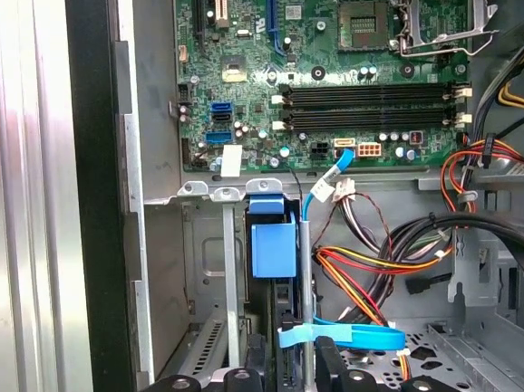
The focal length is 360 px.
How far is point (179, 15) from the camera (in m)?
0.301
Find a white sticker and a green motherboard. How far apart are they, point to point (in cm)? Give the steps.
White sticker: pixel (232, 150), depth ~ 25.4 cm
Green motherboard: pixel (295, 77), depth ~ 30.3 cm
Gap in the image plane ~ 8.6 cm
Depth gap = 30.3 - 25.4 = 4.9 cm
Total distance = sqrt(gap in the image plane**2 + depth gap**2) = sqrt(8.6**2 + 4.9**2) = 9.9 cm
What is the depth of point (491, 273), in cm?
26.5
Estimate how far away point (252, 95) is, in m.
0.305
